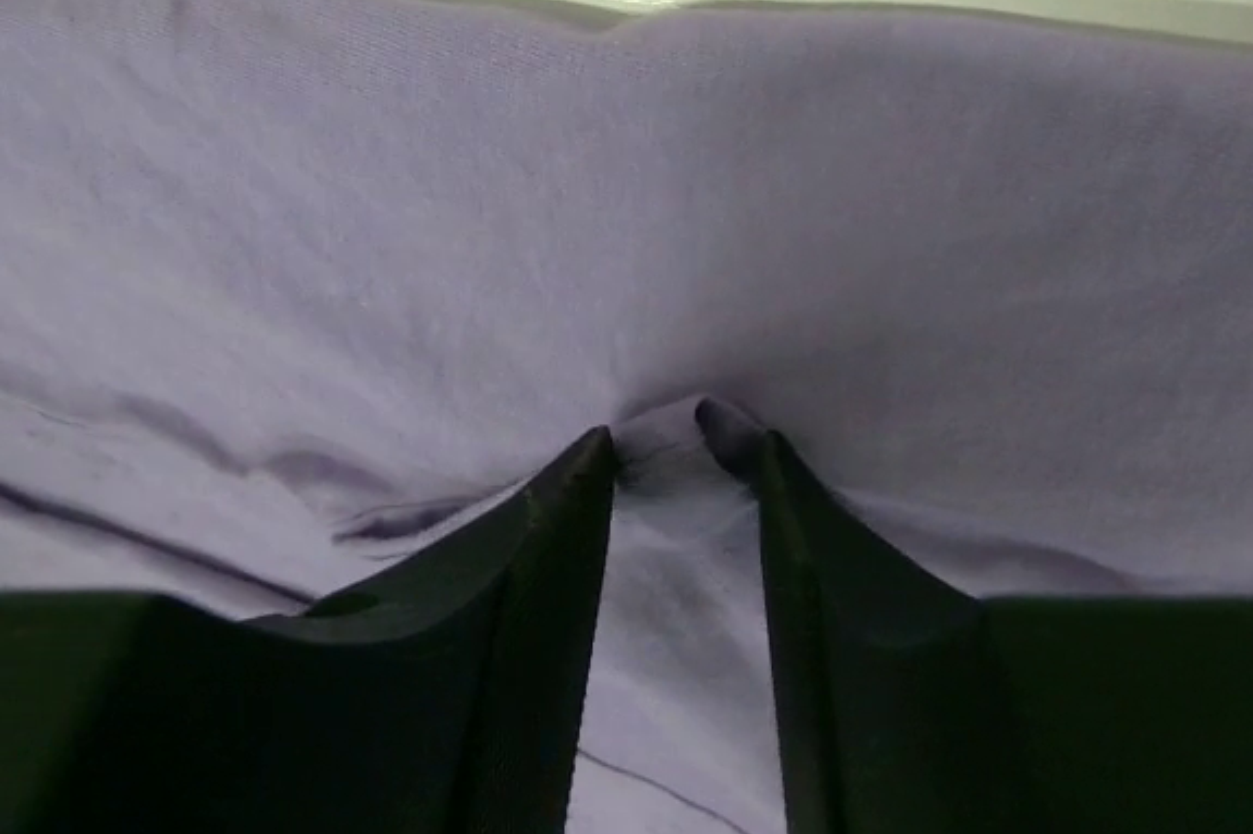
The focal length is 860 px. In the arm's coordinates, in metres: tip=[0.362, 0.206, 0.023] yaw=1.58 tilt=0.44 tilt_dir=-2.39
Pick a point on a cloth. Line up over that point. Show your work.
Cloth: pixel (872, 194)
Where the gripper would land: (685, 446)
Gap right in the picture ≈ 0.028 m
Gap up in the picture ≈ 0.050 m
Picture right, in the arm's axes = (cos(yaw), sin(yaw)) = (cos(1.58), sin(1.58)) = (-0.009, 1.000)
Picture up, in the arm's axes = (-sin(yaw), cos(yaw)) = (-1.000, -0.009)
Move = gap right · picture right + gap up · picture up = 0.028 · (-0.009, 1.000) + 0.050 · (-1.000, -0.009) = (-0.050, 0.028) m
New position = tip + move = (0.362, 0.206) + (-0.050, 0.028) = (0.312, 0.234) m
Distance to move = √((-0.050)² + 0.028²) = 0.057 m
Lined up before the move (within 0.02 m)? 0.057 ≥ 0.02, so no
